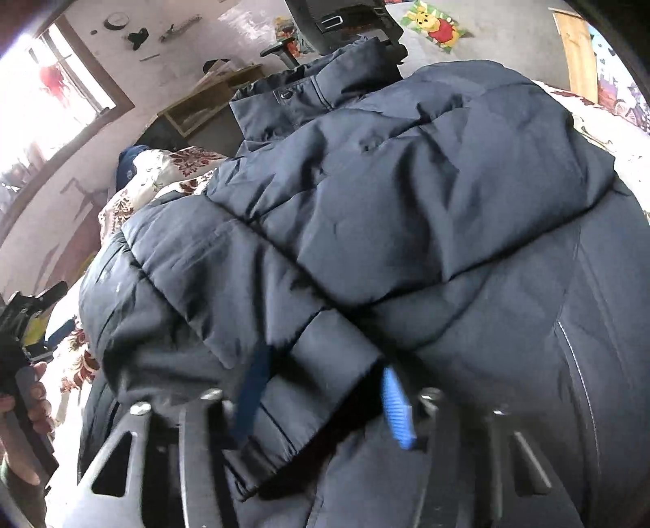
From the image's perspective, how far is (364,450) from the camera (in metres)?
0.09

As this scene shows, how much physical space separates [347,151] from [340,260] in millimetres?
89

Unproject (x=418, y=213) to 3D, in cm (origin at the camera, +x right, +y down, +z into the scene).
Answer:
(5.4, -3.8, 12.7)

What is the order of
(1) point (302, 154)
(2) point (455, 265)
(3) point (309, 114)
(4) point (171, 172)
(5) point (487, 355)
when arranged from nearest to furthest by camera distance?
(5) point (487, 355) → (2) point (455, 265) → (1) point (302, 154) → (3) point (309, 114) → (4) point (171, 172)

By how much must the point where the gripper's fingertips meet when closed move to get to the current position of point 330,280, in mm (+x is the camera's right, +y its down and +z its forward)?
(3, -37, 8)

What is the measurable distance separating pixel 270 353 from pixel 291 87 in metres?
0.34

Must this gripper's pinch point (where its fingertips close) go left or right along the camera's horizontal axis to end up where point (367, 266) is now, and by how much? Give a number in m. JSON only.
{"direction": "right", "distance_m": 0.023}

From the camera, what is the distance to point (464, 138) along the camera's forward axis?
0.12 m

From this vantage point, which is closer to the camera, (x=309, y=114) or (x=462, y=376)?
(x=462, y=376)

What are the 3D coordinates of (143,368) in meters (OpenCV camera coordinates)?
(-0.112, 0.054, 0.120)

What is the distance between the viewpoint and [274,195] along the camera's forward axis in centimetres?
17.3

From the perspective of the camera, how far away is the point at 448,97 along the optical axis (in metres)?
0.13

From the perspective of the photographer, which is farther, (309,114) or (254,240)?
(309,114)

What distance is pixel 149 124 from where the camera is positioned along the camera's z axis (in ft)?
1.92

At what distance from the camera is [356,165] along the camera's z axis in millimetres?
151

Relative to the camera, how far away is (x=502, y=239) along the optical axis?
108 millimetres

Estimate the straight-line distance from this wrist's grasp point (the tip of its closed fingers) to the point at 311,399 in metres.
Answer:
0.03

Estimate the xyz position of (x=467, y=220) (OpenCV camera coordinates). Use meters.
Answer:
(0.079, -0.033, 0.116)

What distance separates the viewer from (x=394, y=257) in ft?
0.42

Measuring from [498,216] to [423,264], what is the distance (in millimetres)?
52

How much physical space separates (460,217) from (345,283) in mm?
74

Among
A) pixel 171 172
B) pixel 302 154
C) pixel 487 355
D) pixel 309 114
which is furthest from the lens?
pixel 171 172

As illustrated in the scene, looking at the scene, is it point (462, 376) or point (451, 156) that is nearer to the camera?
point (462, 376)

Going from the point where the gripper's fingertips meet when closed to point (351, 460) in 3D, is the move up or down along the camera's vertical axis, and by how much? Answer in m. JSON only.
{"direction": "down", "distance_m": 0.045}

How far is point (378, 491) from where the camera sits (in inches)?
2.98

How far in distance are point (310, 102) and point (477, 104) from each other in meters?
0.23

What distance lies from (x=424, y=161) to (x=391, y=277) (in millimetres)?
75
